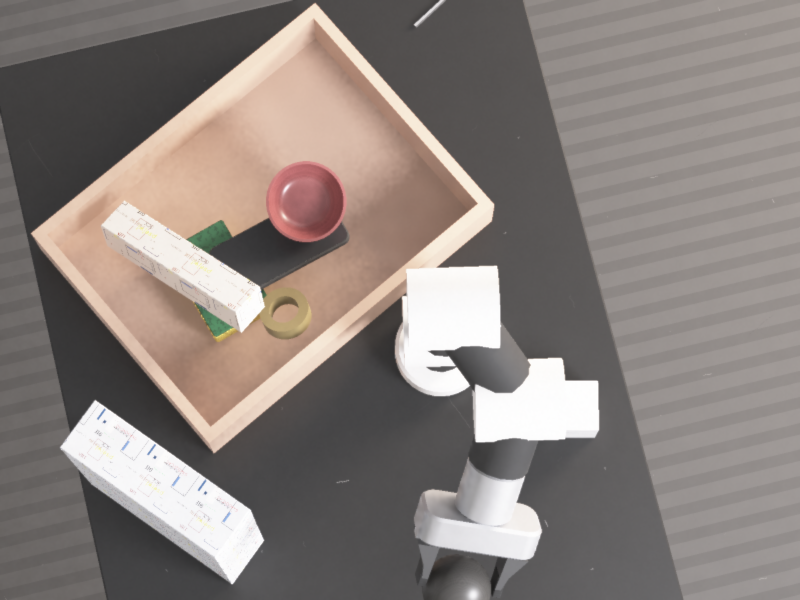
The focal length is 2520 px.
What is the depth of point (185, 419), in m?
2.736
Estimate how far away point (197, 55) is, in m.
2.828
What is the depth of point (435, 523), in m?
2.358
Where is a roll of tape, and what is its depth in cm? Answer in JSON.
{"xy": [289, 326], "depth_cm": 269.1}
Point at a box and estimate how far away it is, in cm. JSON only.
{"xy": [163, 492], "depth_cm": 245.6}
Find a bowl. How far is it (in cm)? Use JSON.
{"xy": [306, 201], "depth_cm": 273.1}
